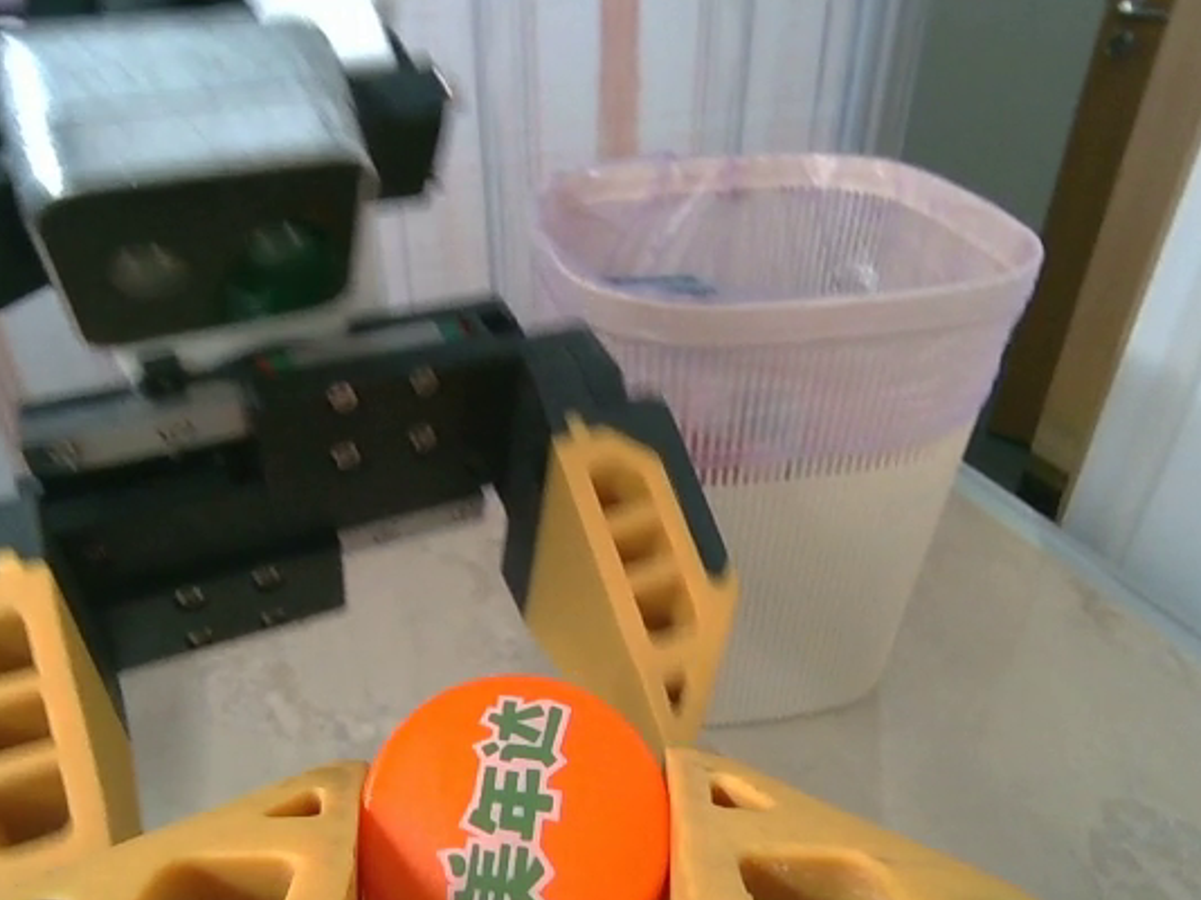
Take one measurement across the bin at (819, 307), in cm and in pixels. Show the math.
Physical span ≈ 36.5 cm
Edge pixels: (788, 156), (788, 714)
Span in pixels = 714 - 156 = 558 px
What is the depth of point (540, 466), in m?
0.17
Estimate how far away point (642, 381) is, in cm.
42.2
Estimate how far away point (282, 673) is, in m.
0.64
